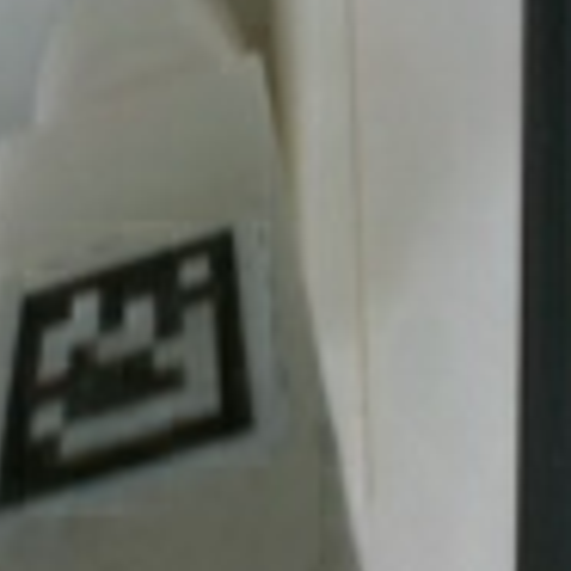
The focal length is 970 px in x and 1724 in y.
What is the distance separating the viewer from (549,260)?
0.165 m

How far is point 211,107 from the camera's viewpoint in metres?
0.102

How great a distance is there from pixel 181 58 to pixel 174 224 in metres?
0.030

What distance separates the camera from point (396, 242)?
126 mm

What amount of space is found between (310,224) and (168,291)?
0.043 m

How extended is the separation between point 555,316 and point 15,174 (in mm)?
100

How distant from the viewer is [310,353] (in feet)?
0.247

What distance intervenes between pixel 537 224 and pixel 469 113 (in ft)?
0.143

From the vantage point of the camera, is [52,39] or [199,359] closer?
[199,359]

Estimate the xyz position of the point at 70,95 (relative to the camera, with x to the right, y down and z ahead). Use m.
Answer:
(-0.027, -0.013, 0.118)

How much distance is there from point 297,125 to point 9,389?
53 mm

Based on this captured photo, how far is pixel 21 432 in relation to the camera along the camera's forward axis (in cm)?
7.3

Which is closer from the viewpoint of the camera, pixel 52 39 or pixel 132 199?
pixel 132 199

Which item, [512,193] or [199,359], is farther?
[512,193]

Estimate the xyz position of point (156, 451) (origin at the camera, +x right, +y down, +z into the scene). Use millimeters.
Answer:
(-9, 7, 70)

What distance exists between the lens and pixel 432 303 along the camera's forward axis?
0.130 meters

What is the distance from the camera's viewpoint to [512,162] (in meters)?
0.126

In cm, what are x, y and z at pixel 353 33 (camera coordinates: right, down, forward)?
(0.8, -1.7, 11.8)

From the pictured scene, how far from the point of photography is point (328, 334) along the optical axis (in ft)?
0.420

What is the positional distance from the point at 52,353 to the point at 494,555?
0.082m

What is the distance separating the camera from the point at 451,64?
0.398ft
